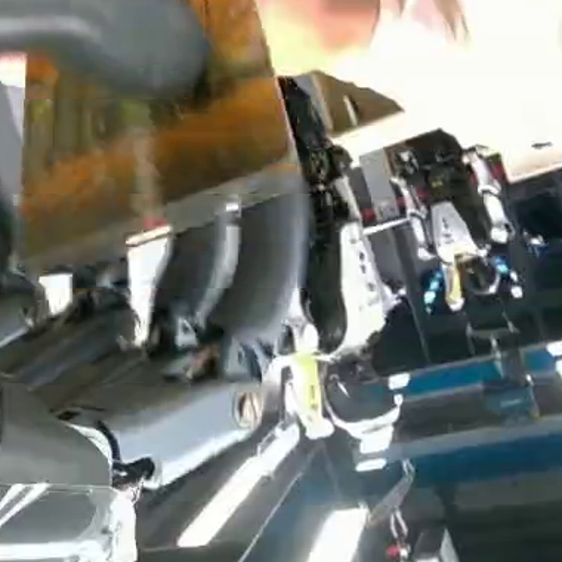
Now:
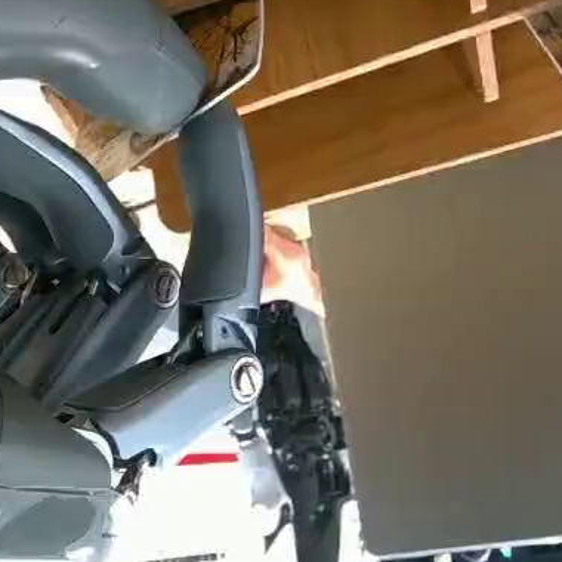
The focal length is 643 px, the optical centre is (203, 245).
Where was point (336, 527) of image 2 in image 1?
[336, 250]
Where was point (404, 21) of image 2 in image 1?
out of view
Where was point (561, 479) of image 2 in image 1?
out of view
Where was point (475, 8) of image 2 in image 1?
out of view
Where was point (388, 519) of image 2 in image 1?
out of view
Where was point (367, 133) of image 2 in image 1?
out of view
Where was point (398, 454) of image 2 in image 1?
out of view
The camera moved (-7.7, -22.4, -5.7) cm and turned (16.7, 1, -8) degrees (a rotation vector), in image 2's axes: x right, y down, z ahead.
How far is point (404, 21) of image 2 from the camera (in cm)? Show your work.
Match in image 1: out of view, so can't triangulate
Estimated depth ~ 15.0 cm
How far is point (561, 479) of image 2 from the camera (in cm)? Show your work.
Match in image 1: out of view, so can't triangulate
Estimated depth ~ 23.6 cm
